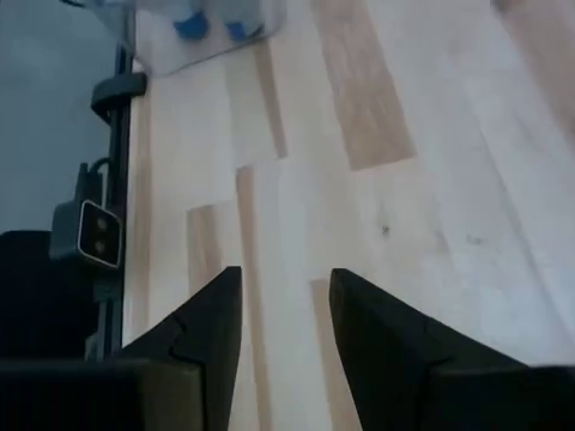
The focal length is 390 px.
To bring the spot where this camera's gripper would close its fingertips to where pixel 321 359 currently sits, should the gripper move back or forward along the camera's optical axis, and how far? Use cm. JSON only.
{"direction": "forward", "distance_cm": 13.3}

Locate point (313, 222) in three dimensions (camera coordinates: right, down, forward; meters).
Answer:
(0.017, 0.005, 0.279)

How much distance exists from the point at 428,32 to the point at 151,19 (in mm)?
232

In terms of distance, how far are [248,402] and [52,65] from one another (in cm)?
221.5

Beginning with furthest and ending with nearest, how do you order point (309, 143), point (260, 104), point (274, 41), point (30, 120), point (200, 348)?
point (30, 120) → point (274, 41) → point (260, 104) → point (309, 143) → point (200, 348)

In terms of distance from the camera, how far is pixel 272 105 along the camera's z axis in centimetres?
32.8

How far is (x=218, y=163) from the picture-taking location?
317 mm

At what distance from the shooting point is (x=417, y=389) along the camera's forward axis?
63 mm

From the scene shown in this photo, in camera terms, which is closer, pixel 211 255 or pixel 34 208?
pixel 211 255

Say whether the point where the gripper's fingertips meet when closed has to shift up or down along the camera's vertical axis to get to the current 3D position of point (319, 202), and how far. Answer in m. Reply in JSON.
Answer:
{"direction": "up", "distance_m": 0.028}

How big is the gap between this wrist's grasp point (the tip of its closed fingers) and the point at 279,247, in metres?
0.168

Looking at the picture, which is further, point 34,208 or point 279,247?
point 34,208

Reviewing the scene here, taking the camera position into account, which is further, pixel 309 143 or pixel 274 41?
pixel 274 41

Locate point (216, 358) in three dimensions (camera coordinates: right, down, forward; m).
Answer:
(-0.012, 0.025, 0.066)

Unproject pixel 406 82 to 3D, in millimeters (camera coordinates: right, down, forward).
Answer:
(91, -103, 309)

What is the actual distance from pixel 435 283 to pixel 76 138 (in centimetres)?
173.7

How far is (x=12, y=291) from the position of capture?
54.2 centimetres

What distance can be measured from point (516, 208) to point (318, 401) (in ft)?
0.562

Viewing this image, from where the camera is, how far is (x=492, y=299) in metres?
0.237

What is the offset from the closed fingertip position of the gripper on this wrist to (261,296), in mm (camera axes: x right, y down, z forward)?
(-18, 36, 156)

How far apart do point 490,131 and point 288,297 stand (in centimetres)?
17.9

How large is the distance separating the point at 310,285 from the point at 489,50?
22.1cm

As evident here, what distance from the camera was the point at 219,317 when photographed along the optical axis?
0.238 ft

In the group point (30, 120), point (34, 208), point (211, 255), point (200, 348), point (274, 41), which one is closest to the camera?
point (200, 348)

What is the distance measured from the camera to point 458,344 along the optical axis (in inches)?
2.64

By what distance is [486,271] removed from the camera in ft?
0.800

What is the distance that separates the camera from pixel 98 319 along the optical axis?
288mm
